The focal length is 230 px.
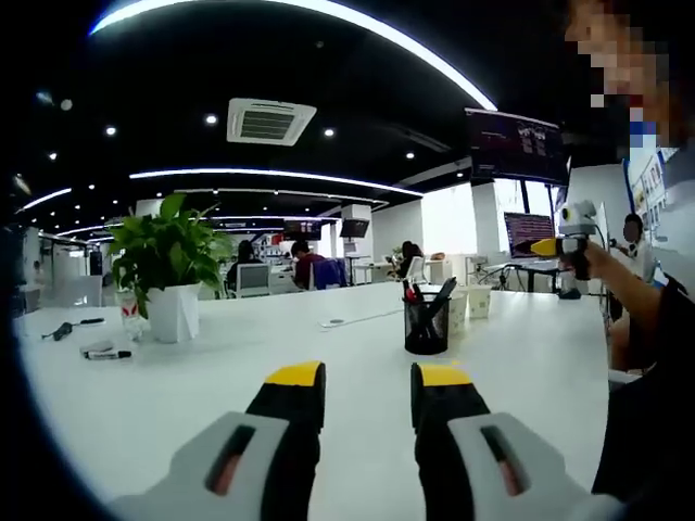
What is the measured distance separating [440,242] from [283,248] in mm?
3739

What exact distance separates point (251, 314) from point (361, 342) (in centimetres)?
42.2

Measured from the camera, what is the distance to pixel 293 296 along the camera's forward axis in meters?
0.985

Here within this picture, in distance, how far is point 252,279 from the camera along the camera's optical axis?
8.253ft

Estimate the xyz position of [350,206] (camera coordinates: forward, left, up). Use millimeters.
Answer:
(5611, 316, 1431)

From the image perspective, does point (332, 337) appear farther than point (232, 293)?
No

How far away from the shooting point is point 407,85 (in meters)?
1.992

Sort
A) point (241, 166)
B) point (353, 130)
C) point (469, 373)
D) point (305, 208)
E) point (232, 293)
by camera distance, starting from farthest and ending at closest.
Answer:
point (305, 208) > point (241, 166) > point (353, 130) > point (232, 293) > point (469, 373)

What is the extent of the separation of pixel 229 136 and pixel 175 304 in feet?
8.976

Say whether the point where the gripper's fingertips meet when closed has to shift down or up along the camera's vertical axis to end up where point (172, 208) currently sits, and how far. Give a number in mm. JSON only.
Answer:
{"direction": "up", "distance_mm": 168}

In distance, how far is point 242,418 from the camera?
55 mm

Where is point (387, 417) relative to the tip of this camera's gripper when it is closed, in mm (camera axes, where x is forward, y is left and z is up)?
(84, -29, -117)

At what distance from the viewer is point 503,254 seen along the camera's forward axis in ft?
13.206

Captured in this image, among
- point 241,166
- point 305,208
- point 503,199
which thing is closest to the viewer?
point 241,166

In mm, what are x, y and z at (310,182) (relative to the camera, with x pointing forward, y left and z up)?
(5105, 1254, 1925)

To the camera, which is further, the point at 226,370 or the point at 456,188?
the point at 456,188

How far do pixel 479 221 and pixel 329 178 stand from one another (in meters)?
3.307

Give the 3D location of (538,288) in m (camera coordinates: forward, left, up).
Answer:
(2.504, -2.453, -0.339)

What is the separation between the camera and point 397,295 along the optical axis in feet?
3.060

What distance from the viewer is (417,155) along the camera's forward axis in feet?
12.922

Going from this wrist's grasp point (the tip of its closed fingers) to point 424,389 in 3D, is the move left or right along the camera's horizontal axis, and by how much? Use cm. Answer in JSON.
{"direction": "right", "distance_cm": 2.8}

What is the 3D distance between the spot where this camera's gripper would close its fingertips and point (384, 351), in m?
0.295

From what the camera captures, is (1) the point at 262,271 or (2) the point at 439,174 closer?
(1) the point at 262,271

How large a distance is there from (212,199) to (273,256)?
8.056 ft

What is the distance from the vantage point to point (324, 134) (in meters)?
3.040

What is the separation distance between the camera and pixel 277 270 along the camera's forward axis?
316.7 cm

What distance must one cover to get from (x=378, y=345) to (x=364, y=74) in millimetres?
2571
